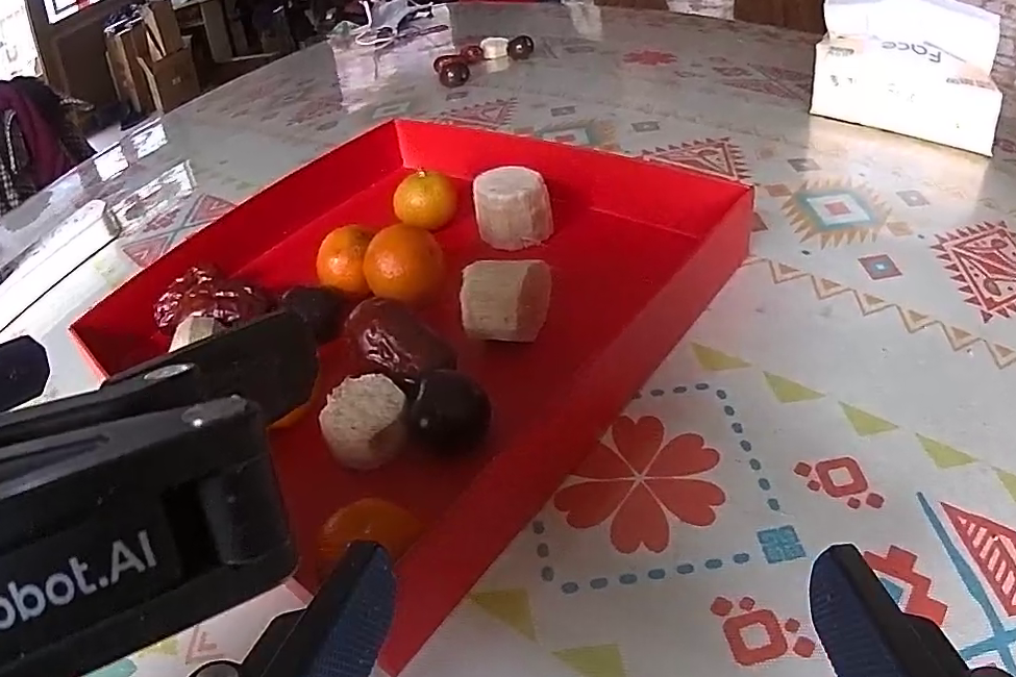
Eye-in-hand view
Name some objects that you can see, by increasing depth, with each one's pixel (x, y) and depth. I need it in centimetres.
- small orange fruit: [377, 520]; 15.9 cm
- dark brown round fruit: [448, 410]; 19.9 cm
- beige cylindrical piece: [362, 424]; 20.0 cm
- dried red date: [383, 333]; 22.0 cm
- beige cylindrical piece: [501, 300]; 22.9 cm
- small orange fruit: [402, 262]; 24.9 cm
- small orange fruit: [341, 254]; 25.9 cm
- beige cylindrical piece: [513, 204]; 28.5 cm
- red tray: [638, 250]; 29.5 cm
- small orange fruit: [426, 199]; 30.3 cm

